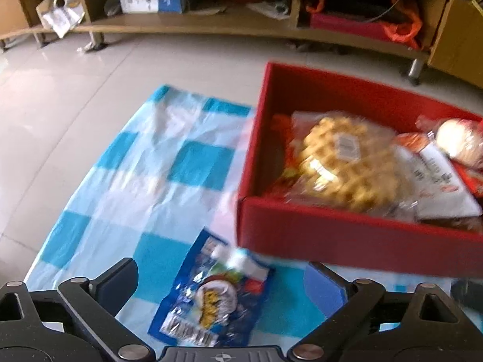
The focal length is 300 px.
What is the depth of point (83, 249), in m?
0.241
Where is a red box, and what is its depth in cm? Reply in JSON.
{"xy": [362, 246], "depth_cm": 19.1}
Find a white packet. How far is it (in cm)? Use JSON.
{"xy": [437, 182], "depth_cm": 22.3}
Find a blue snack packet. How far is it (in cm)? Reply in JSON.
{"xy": [215, 301], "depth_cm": 19.9}
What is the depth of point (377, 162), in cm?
19.8
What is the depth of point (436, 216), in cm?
20.1
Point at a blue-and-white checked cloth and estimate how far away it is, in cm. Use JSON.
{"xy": [152, 175], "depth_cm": 28.2}
